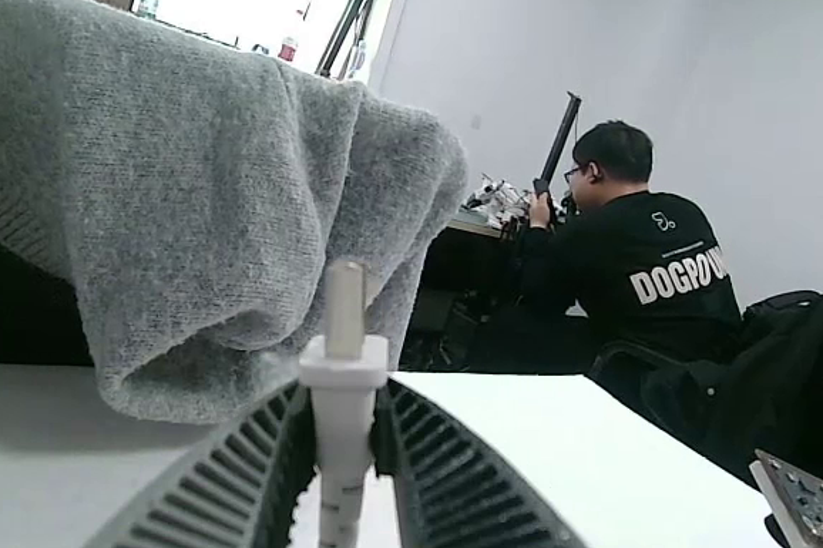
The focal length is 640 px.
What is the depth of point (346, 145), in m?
0.382
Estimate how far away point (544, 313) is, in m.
1.572
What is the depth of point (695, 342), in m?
1.361
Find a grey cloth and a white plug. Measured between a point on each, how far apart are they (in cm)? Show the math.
Grey cloth: at (185, 175), depth ≈ 34.3 cm
White plug: at (343, 363), depth ≈ 12.2 cm
Offset across the image ≈ 10.7 cm
Depth offset = 34.3 − 12.2 = 22.1 cm
Distance = √(offset across the image² + depth offset²) = √(10.7² + 22.1²) = 24.6 cm
